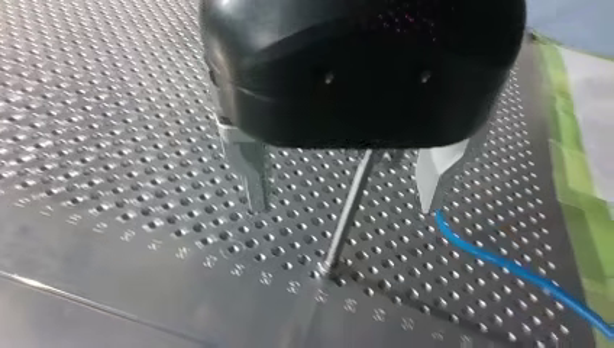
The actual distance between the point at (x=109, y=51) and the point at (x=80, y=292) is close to 0.30 m.
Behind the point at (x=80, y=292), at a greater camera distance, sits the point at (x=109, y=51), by 0.21 m.
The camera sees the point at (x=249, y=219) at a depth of 0.33 m.
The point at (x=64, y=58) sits 0.45 m from the camera.
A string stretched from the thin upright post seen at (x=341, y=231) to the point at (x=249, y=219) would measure 0.08 m.
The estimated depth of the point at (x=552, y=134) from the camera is 0.51 m.
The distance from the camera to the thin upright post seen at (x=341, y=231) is 0.29 m.
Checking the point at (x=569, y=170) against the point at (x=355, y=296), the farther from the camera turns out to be the point at (x=569, y=170).
